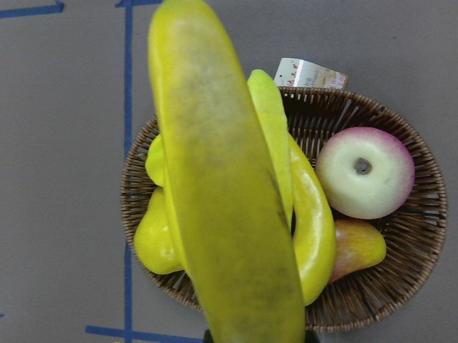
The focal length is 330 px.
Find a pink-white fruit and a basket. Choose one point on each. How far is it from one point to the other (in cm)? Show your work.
Pink-white fruit: pixel (365, 169), depth: about 26.6 cm
Basket: pixel (366, 296), depth: about 31.5 cm
Gap in the image plane: about 12.3 cm
Depth gap = 31.5 - 26.6 = 4.9 cm
Total distance = sqrt(gap in the image plane^2 + depth gap^2) = sqrt(12.3^2 + 4.9^2) = 13.2 cm
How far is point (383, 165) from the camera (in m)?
0.26
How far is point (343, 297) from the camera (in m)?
0.32
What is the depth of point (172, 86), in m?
0.13
